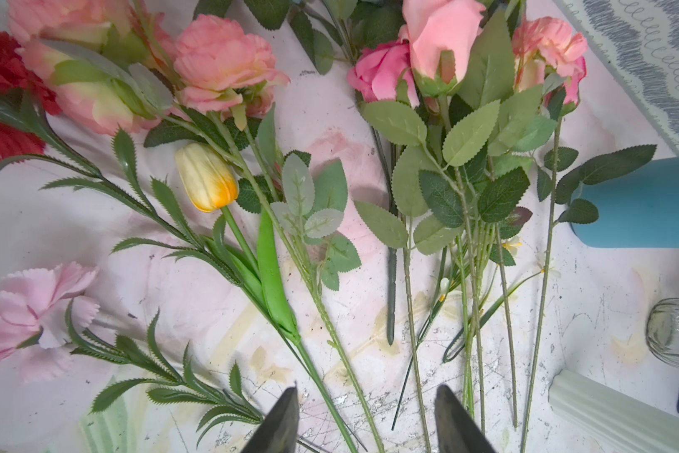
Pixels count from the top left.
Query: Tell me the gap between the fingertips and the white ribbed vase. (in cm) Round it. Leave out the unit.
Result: 36
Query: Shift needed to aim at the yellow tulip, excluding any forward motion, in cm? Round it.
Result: 11 left, 4 up
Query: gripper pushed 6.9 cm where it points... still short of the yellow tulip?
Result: yes
